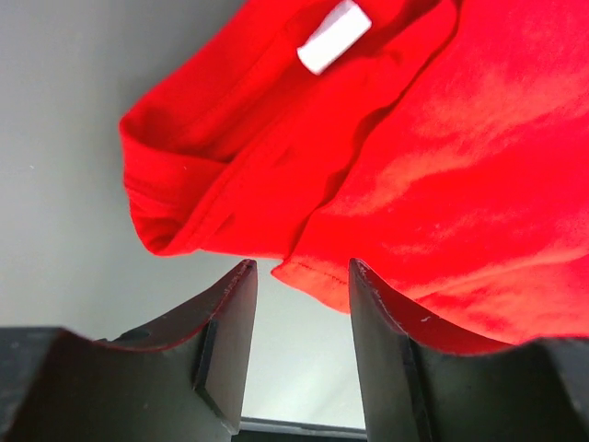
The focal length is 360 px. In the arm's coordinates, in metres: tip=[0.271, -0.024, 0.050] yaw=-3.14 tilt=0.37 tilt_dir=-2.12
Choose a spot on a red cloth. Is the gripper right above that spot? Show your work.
Red cloth: at (428, 160)
Where the gripper would land: (291, 234)
Error right in the image ~ 0.062 m
Error up in the image ~ 0.034 m
Image right, in the arm's axes = (cos(yaw), sin(yaw)) = (cos(-3.14), sin(-3.14)) = (-1.000, -0.002)
Image up, in the arm's axes = (-sin(yaw), cos(yaw)) = (0.002, -1.000)
Move = error right * image right + error up * image up = 0.062 * (-1.000, -0.002) + 0.034 * (0.002, -1.000) = (-0.062, -0.034) m
Target = tip + move = (0.271, -0.024) + (-0.062, -0.034) = (0.209, -0.058) m
Distance to move = sqrt((-0.062)**2 + (-0.034)**2) = 0.071 m
Lined up (within 0.02 m)? 0.071 >= 0.02, so no
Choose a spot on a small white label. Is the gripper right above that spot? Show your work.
Small white label: at (346, 23)
Where the gripper would land: (291, 234)
Error right in the image ~ 0.019 m
Error up in the image ~ 0.088 m
Image right, in the arm's axes = (cos(yaw), sin(yaw)) = (cos(-3.14), sin(-3.14)) = (-1.000, -0.002)
Image up, in the arm's axes = (-sin(yaw), cos(yaw)) = (0.002, -1.000)
Move = error right * image right + error up * image up = 0.019 * (-1.000, -0.002) + 0.088 * (0.002, -1.000) = (-0.019, -0.088) m
Target = tip + move = (0.271, -0.024) + (-0.019, -0.088) = (0.252, -0.112) m
Distance to move = sqrt((-0.019)**2 + (-0.088)**2) = 0.090 m
Lined up (within 0.02 m)? 0.090 >= 0.02, so no
